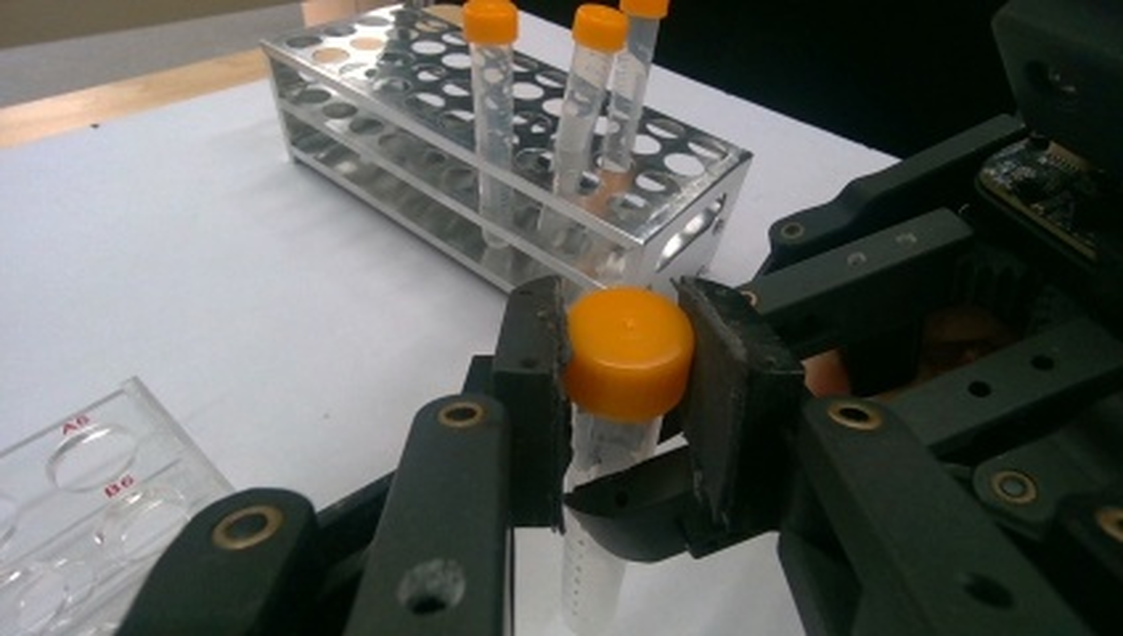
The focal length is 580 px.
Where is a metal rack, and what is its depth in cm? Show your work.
Pixel: (372, 72)
Opposite edges: (270, 67), (710, 257)
Size in the image = √((710 - 270)² + (257 - 67)²) = 479 px
Actual size ≈ 25.9 cm
Depth = focal length × actual size / size in the image = 580 × 25.9 / 479 = 31.4 cm
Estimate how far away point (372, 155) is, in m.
0.294
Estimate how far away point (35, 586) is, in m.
0.115
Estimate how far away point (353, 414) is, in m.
0.233
